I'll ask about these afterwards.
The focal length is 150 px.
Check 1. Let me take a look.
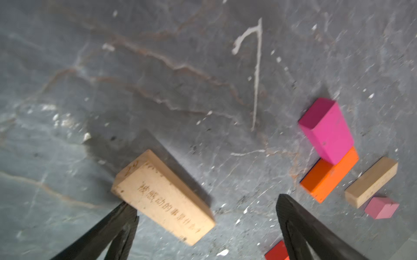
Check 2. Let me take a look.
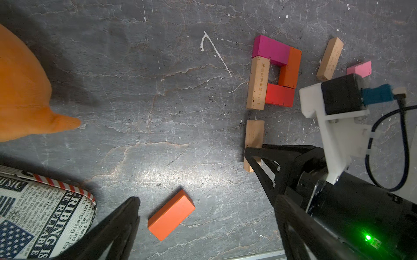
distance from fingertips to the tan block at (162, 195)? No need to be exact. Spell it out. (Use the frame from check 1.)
Three centimetres
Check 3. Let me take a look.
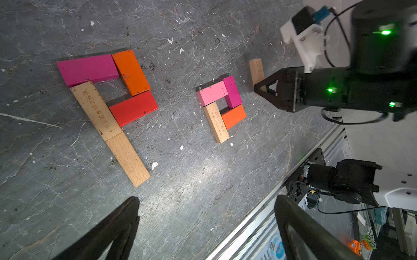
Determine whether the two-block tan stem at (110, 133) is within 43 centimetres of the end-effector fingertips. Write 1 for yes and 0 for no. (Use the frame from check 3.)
1
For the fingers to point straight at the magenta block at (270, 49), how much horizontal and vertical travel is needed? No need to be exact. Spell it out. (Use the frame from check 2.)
Right by ten centimetres, up by eight centimetres
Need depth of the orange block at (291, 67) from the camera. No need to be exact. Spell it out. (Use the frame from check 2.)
Twenty-four centimetres
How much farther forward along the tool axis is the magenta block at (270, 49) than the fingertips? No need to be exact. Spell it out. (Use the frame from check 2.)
Nineteen centimetres
